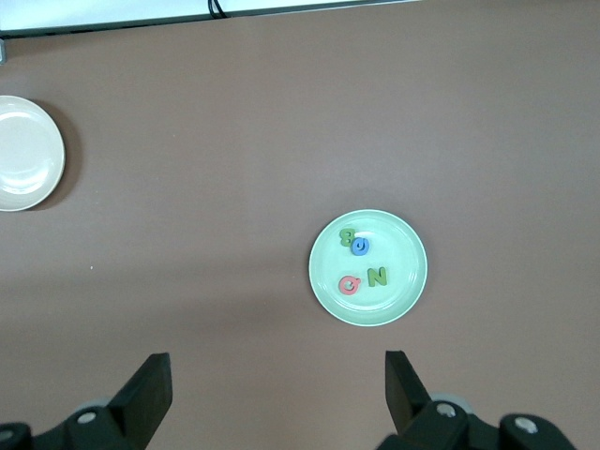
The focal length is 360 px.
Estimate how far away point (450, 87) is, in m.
0.62
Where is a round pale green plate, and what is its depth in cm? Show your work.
Location: (384, 295)
Opposite edges: (308, 268), (427, 268)
Size in pixels = 427 - 308 = 119 px
Real size ≈ 19.9 cm
Depth = focal length · real size / size in pixels = 360 · 19.9 / 119 = 60.2 cm
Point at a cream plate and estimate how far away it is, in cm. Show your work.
Location: (32, 147)
Opposite edges: (32, 102), (32, 205)
Size in pixels = 205 - 102 = 103 px
Real size ≈ 17.9 cm
Depth = focal length · real size / size in pixels = 360 · 17.9 / 103 = 62.6 cm
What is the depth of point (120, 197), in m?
0.64
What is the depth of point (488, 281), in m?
0.63
